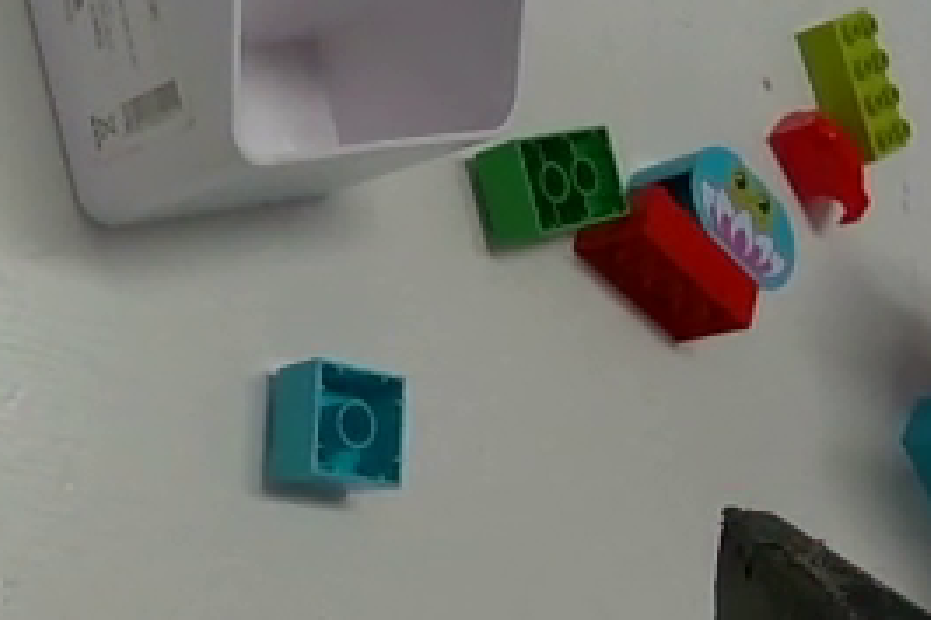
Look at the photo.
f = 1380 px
At what distance from the camera does the green brick at pixel (544, 187) appear? Reply in plain English.
Seen from the camera, the green brick at pixel (544, 187) lies at a depth of 44.9 cm.

Before the grasp: does the green brick at pixel (544, 187) fit within a 5.5 cm grip aperture?
yep

